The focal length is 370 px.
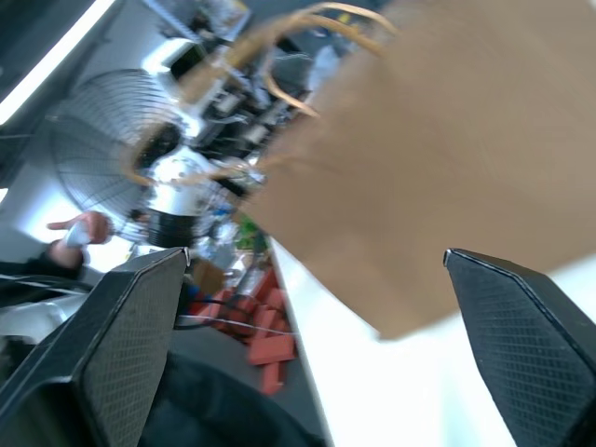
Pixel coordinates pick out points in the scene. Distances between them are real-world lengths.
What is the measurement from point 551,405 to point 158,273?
3.13 inches

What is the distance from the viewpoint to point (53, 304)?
0.34m

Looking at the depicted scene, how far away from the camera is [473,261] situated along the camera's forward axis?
89 millimetres

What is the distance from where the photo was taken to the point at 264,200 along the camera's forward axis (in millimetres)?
231

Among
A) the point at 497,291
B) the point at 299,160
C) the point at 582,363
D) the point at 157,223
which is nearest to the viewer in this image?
the point at 582,363

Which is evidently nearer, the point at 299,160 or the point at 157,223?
the point at 299,160

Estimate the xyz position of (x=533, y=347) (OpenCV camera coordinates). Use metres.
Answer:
(0.044, 0.023, 0.066)

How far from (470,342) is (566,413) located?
31 millimetres

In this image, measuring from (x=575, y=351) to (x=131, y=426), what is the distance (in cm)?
7.8

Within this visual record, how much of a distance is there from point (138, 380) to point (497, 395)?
74mm

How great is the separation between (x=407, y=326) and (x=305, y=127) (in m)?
0.17

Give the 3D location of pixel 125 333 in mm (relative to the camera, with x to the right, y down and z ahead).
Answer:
(-30, 20, 65)

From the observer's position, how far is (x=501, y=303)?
0.249 feet

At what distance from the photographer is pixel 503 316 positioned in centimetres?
7.5

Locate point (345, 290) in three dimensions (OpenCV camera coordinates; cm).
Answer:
(3.9, 4.9, 27.0)

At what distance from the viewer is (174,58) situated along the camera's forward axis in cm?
30.4

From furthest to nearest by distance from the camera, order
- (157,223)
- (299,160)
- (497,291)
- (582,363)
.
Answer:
(157,223) → (299,160) → (497,291) → (582,363)

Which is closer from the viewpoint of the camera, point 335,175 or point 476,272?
point 476,272

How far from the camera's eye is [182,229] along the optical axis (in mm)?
365

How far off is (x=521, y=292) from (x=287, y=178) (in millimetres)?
165

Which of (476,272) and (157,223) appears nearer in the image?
(476,272)

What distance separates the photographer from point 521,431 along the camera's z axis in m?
0.07

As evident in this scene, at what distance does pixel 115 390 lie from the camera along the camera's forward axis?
0.06 meters
